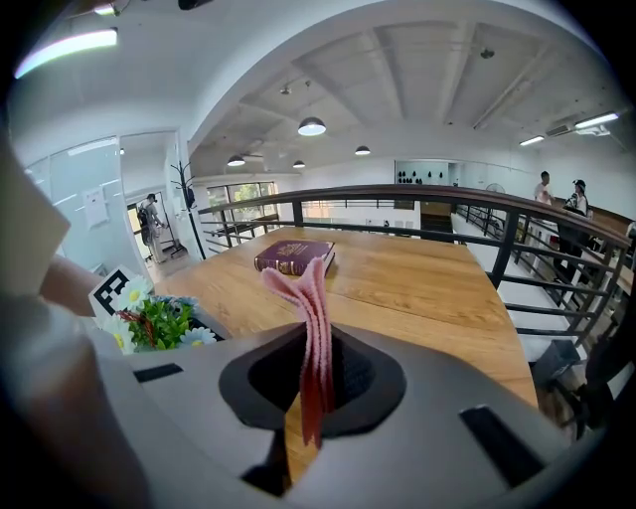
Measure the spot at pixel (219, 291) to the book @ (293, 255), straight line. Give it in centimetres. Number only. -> 23.3
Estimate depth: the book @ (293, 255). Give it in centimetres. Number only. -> 43.0
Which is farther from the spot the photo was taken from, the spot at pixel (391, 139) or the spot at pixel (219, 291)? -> spot at pixel (391, 139)
